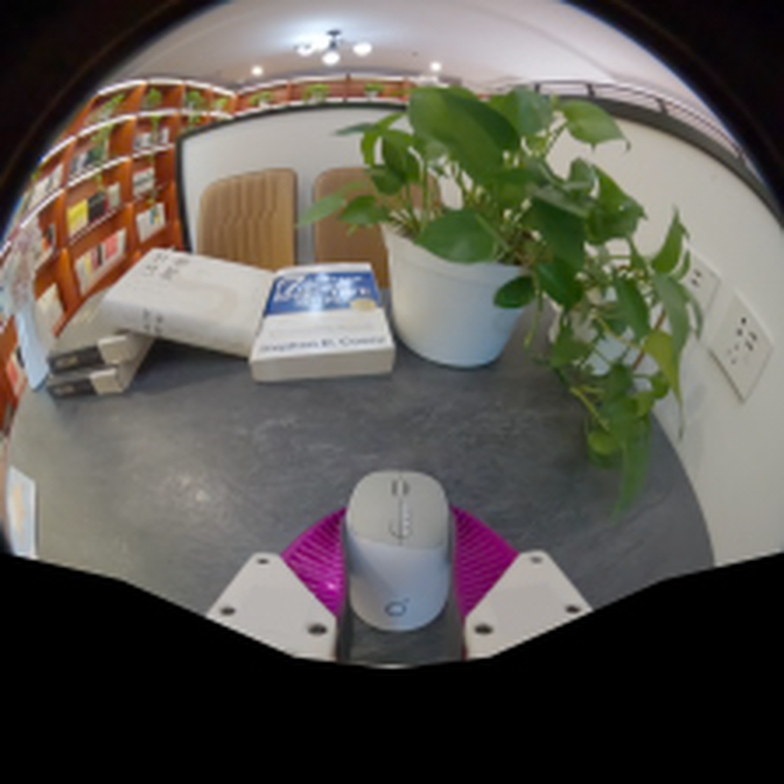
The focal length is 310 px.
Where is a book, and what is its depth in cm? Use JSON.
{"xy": [320, 320], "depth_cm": 31.3}
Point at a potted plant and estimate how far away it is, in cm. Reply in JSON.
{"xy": [512, 201], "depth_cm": 15.8}
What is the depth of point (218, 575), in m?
0.15
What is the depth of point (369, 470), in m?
0.23
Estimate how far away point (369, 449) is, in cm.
24.3
